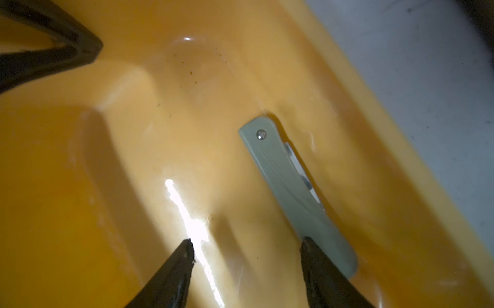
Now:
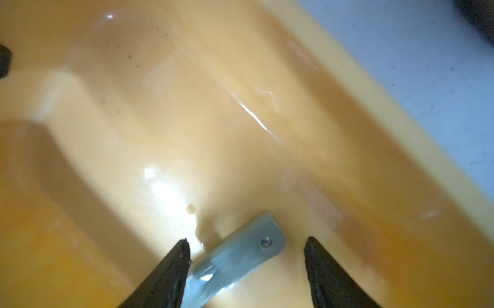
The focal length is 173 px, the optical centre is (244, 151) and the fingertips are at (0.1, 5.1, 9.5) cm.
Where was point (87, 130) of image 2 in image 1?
[137, 125]
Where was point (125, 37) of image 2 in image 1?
[192, 57]
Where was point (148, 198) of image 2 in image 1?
[174, 195]
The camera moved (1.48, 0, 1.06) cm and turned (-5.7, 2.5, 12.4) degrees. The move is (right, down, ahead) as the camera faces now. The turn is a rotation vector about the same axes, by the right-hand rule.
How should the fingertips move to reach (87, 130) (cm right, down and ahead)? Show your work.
Same point in image 1: (137, 125)
Lens distortion: small
With the camera's turn undone = (137, 125) rotated by (5.7, -2.5, -12.4) degrees = (120, 132)
Parallax in x = 120 − 87 = 33 px
Pixels from centre = 120 − 244 = -124 px
Depth = (focal length × move right − pixels from centre × move ahead) / parallax = (173 × 1.48 − (-124) × 1.06) / 33 = (256.04 − (-131.44)) / 33 = 387.48 / 33 = 11.7 cm
Right of the camera = (x − centre x) × depth / focal length = (87 − 244) × 11.7 / 173 = -10.6 cm
Down from the camera = (y − centre y) × depth / focal length = (130 − 151) × 11.7 / 173 = -1.4 cm
From the fingertips = (right, down, depth) − fingertips = (-10.6, -1.4, 11.7) − (0.1, 5.1, 9.5) = (-10.7, -6.5, 2.2) cm
Between the fingers? no
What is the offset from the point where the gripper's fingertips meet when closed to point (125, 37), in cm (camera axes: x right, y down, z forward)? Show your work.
Same point in image 1: (192, 57)
Lens distortion: small
With the camera's turn undone = (192, 57) rotated by (5.7, -2.5, -12.4) degrees = (158, 47)
Parallax in x = 158 − 125 = 33 px
Pixels from centre = 158 − 244 = -86 px
Depth = (focal length × move right − pixels from centre × move ahead) / parallax = (173 × 1.48 − (-86) × 1.06) / 33 = (256.04 − (-91.16)) / 33 = 347.2 / 33 = 10.5 cm
Right of the camera ≈ -7.2 cm
Down from the camera ≈ -6.5 cm
From the fingertips = (right, down, depth) − fingertips = (-7.2, -6.5, 10.5) − (0.1, 5.1, 9.5) = (-7.3, -11.6, 1.0) cm
Between the fingers? no
